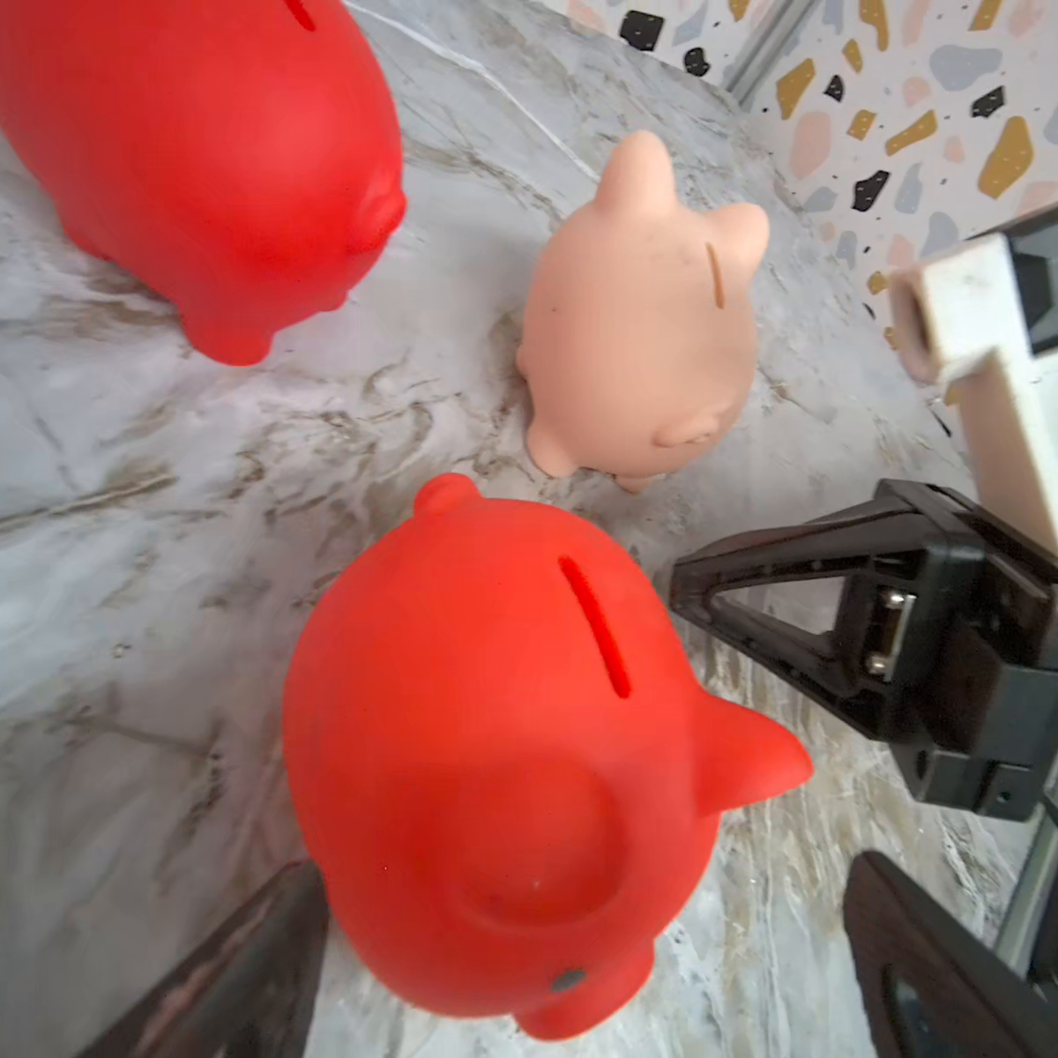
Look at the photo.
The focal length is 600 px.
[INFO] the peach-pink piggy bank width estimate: 9.6 cm
